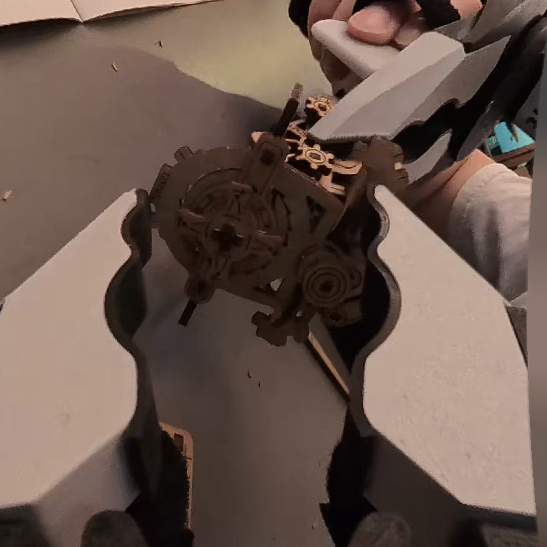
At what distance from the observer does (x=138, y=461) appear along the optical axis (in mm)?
75

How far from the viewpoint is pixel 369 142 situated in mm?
164

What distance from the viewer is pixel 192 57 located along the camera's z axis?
24.1 centimetres

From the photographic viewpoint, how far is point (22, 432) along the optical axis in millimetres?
72

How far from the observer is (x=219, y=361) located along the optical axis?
0.190m

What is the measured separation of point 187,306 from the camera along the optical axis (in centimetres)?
16.6

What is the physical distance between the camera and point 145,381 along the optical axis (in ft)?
0.261
